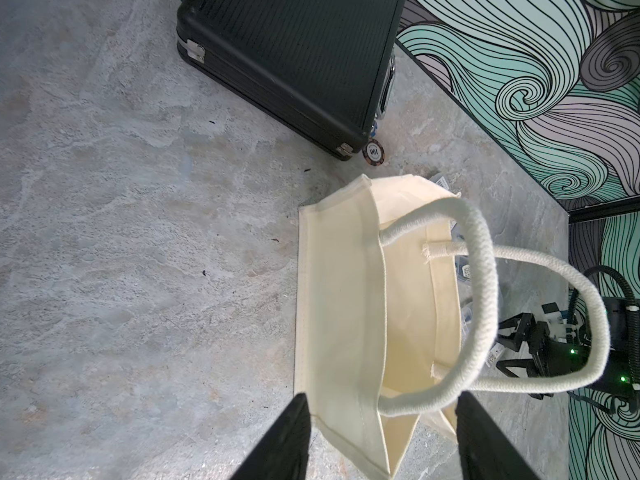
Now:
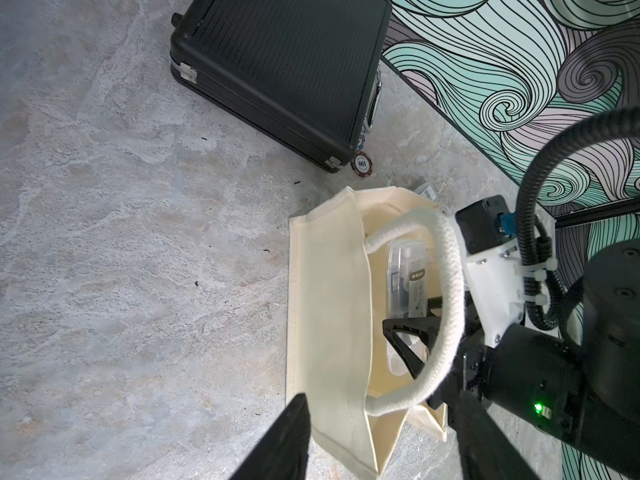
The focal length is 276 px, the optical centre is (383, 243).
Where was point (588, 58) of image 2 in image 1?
[615, 42]
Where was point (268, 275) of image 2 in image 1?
[277, 265]
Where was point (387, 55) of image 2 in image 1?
[401, 38]
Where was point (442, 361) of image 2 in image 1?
[470, 367]
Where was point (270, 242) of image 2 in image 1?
[280, 232]
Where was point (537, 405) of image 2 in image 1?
moved
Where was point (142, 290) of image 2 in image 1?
[148, 278]
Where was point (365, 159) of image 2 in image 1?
[377, 147]
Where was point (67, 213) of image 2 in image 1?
[71, 198]
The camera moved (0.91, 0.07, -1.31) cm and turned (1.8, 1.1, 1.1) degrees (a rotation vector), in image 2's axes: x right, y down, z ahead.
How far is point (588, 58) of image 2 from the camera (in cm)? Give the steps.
Match in image 1: (615, 42)
Lens distortion: small, but non-square pixels can throw off triangulation
Depth by eye ≈ 50.3 cm
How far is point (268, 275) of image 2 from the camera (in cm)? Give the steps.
Match in image 1: (277, 265)
Lens distortion: small
With the camera's turn undone = (277, 265) rotated by (-1.8, -1.1, -1.1) degrees = (271, 276)
Parallax in x = 271 − 268 = 3 px, too small to triangulate
Depth by eye ≈ 32.7 cm
